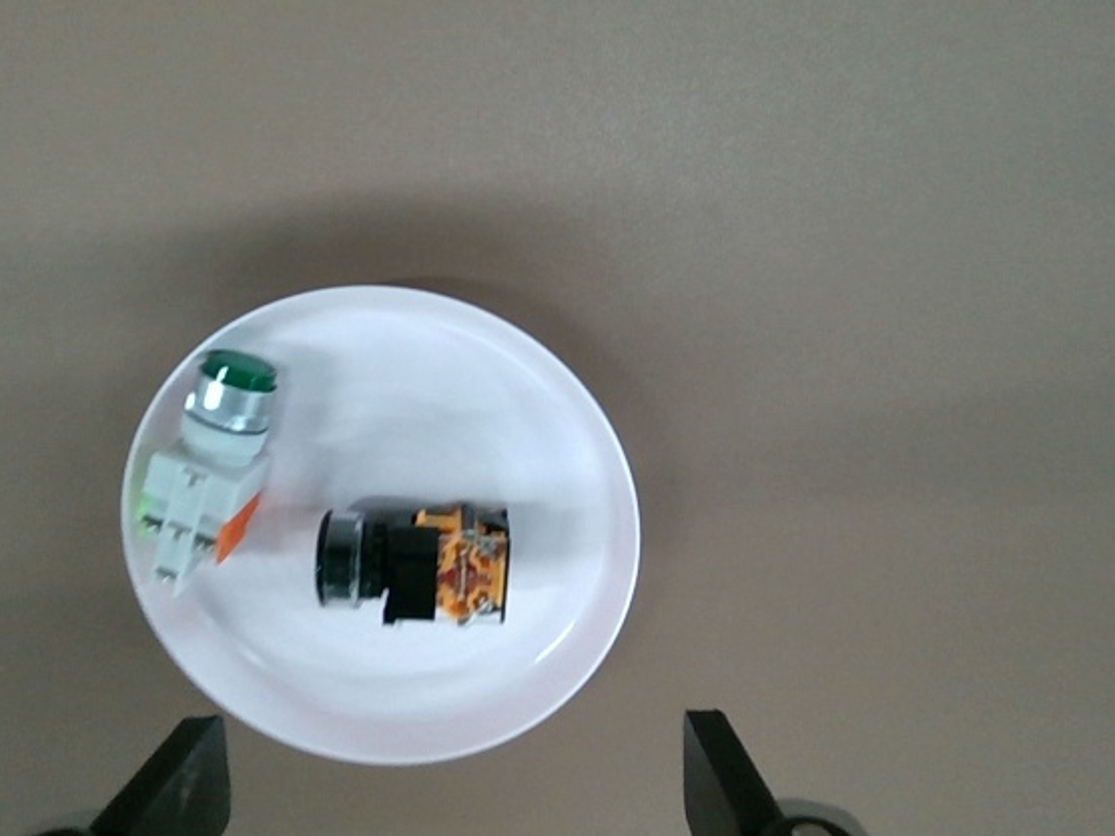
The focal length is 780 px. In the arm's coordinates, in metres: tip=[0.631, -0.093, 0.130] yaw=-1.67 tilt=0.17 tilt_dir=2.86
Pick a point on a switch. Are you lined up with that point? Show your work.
Switch: pixel (418, 566)
Going straight down, the gripper lands at: (482, 517)
Offset right in the picture: about -0.022 m
Offset up in the picture: about -0.013 m
Picture right, in the arm's axes = (cos(yaw), sin(yaw)) = (cos(-1.67), sin(-1.67)) = (-0.099, -0.995)
Picture up, in the arm's axes = (-sin(yaw), cos(yaw)) = (0.995, -0.099)
Move = offset right * picture right + offset up * picture up = -0.022 * (-0.099, -0.995) + (-0.013) * (0.995, -0.099) = (-0.011, 0.023) m
Target = tip + move = (0.631, -0.093) + (-0.011, 0.023) = (0.620, -0.070) m
Distance to move = sqrt((-0.011)^2 + 0.023^2) = 0.025 m
Lined up (within 0.02 m)? 0.025 >= 0.02, so no
